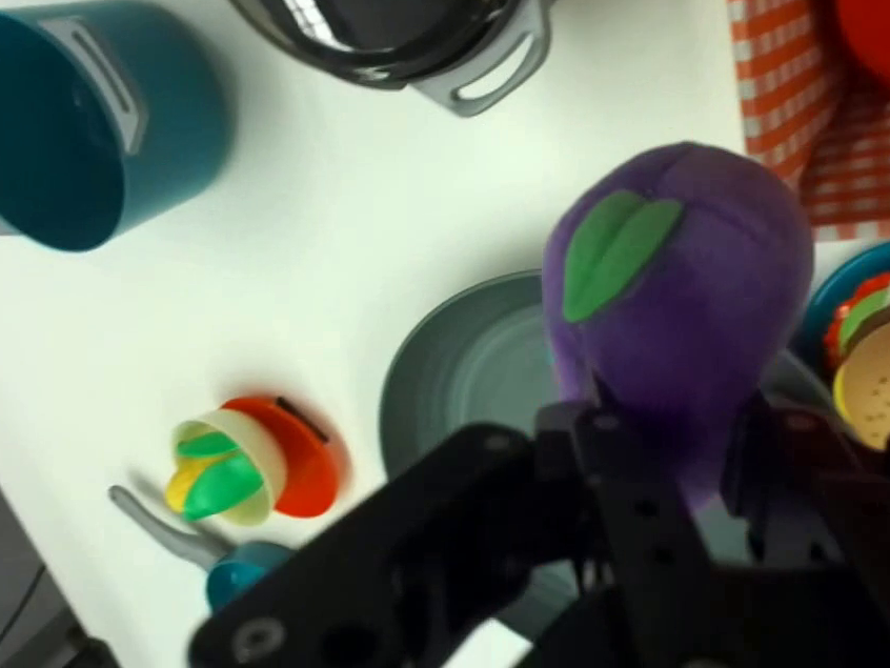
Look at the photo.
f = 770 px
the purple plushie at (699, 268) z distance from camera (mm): 129
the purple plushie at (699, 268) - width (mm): 45
